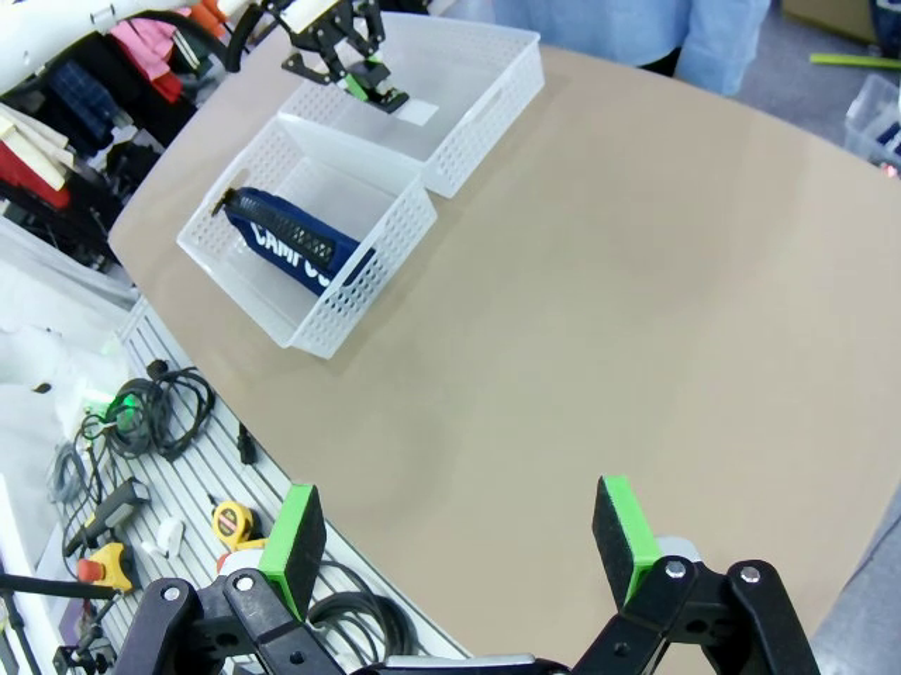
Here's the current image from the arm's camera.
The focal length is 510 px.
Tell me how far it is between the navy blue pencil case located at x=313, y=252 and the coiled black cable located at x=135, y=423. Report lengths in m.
Approx. 0.574 metres

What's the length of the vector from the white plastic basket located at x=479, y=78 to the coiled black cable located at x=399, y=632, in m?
Approx. 0.674 metres

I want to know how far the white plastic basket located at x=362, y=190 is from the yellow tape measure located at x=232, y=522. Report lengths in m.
Approx. 0.466 metres

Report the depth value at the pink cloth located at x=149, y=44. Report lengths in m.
Approx. 1.346 metres

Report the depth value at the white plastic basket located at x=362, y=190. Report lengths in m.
Approx. 0.593 metres

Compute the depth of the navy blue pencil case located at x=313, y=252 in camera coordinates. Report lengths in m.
Approx. 0.479 metres

